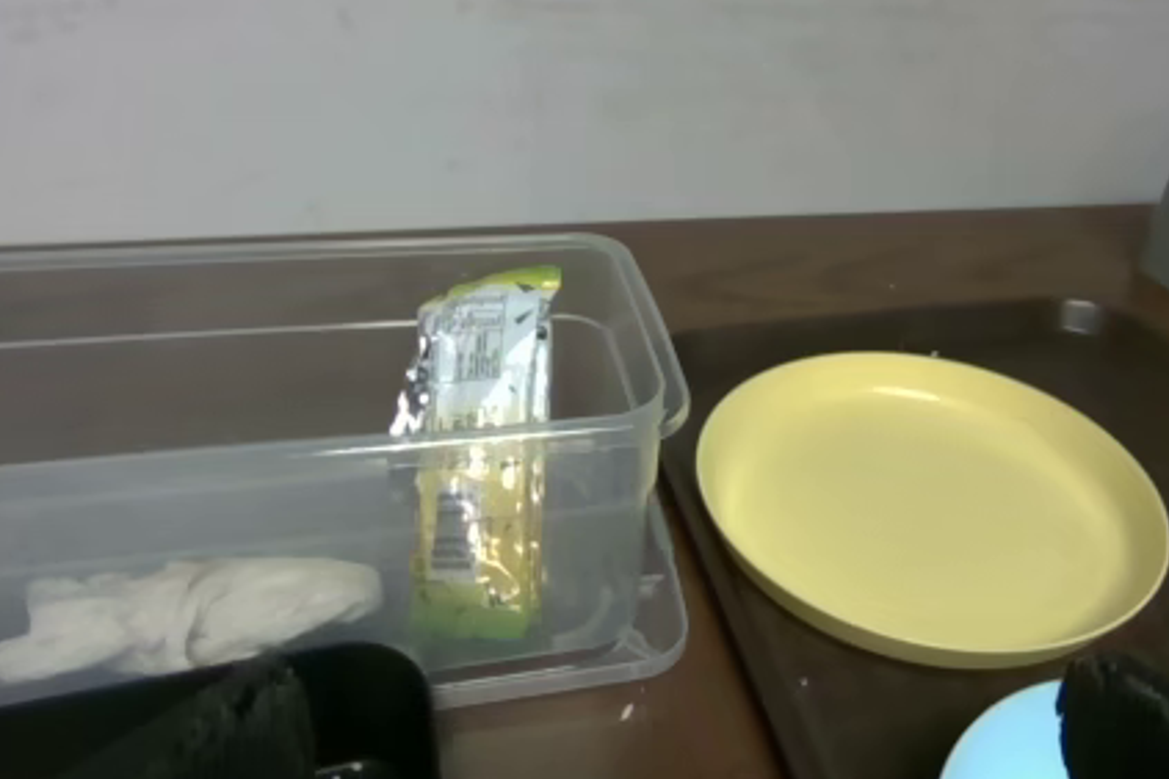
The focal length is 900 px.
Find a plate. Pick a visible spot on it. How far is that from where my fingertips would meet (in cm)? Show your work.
Where the fingertips would meet: pixel (671, 703), depth ≈ 9.5 cm
Plate: pixel (941, 517), depth ≈ 36.4 cm
Ahead = object depth − fingertip depth = 36.4 − 9.5 = 26.9 cm
Right of the fingertips ≈ 10.6 cm
Down from the fingertips ≈ 2.0 cm
Distance = √(ahead² + right² + down²) = √(26.9² + 10.6² + 2.0²) = 29.0 cm
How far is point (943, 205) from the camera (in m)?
0.663
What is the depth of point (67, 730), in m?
0.234
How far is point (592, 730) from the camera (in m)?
0.277
